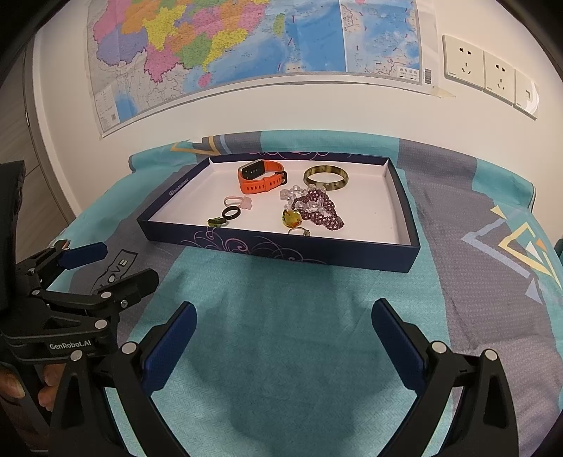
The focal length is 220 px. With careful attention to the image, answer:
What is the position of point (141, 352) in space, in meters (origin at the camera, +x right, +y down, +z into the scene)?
(-0.054, 0.042, 0.061)

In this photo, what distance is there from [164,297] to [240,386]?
0.357 feet

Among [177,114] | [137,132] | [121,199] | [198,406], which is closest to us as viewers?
[198,406]

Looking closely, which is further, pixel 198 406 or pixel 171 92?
pixel 171 92

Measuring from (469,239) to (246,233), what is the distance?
239mm

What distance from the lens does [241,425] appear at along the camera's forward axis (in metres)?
0.09

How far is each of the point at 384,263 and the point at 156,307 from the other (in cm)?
20.1

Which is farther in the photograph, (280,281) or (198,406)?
(280,281)

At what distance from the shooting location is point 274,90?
12.71 inches

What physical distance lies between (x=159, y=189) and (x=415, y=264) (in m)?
0.41

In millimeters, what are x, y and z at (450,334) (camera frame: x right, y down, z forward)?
(125, 68, 114)

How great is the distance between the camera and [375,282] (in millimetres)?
162

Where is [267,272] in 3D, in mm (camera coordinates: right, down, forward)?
(-13, 25, 183)

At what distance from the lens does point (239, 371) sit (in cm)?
12.2

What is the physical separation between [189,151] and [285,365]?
478mm

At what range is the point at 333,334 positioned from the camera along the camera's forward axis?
13.5 centimetres

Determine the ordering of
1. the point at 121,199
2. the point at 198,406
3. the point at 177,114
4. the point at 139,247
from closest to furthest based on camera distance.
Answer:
the point at 198,406, the point at 139,247, the point at 121,199, the point at 177,114

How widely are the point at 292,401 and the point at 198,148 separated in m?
0.48

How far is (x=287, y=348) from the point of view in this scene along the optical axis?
0.13 meters

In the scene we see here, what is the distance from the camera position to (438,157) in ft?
0.95

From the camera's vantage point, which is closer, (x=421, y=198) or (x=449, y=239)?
(x=449, y=239)

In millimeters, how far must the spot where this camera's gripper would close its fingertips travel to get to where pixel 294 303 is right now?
31

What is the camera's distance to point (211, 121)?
0.39 m

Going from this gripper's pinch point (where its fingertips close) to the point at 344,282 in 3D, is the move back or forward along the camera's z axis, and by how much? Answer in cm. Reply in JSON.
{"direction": "forward", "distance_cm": 3.7}

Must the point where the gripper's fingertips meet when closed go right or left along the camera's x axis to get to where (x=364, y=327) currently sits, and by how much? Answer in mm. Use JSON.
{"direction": "right", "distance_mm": 55}

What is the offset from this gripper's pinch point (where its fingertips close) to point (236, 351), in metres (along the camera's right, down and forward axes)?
(-0.034, 0.038, 0.004)

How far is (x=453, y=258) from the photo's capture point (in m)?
0.16
